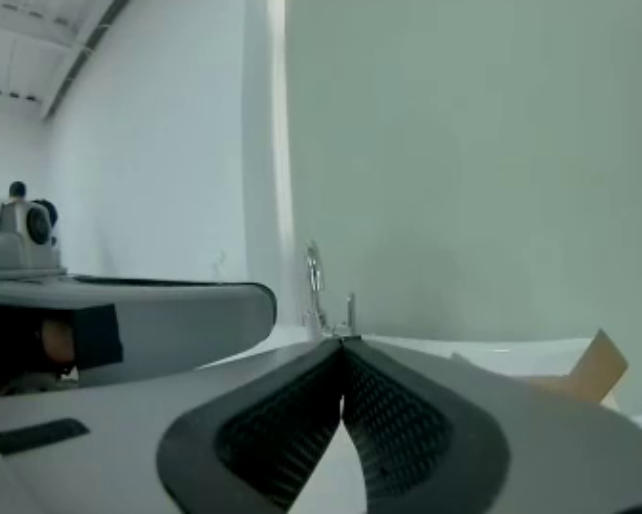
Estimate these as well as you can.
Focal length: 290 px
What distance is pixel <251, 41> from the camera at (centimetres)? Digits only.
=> 74.3
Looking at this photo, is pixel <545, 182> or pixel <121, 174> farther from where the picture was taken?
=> pixel <121, 174>
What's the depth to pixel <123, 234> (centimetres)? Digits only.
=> 130.2
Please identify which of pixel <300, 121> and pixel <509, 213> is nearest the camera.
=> pixel <509, 213>
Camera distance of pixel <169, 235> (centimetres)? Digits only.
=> 103.0
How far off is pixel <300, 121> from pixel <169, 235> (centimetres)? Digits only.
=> 64.4
